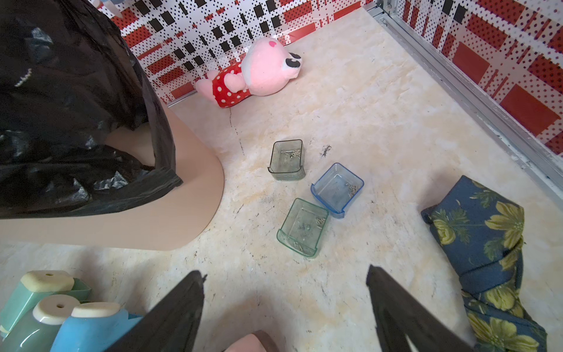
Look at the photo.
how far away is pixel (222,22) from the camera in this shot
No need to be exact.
46 centimeters.
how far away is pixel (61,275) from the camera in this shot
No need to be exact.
33 centimeters.
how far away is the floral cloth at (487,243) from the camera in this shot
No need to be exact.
19 centimeters.
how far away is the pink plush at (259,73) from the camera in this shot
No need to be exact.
36 centimeters.
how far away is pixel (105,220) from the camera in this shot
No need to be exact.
22 centimeters.
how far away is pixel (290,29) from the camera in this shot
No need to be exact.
50 centimeters.
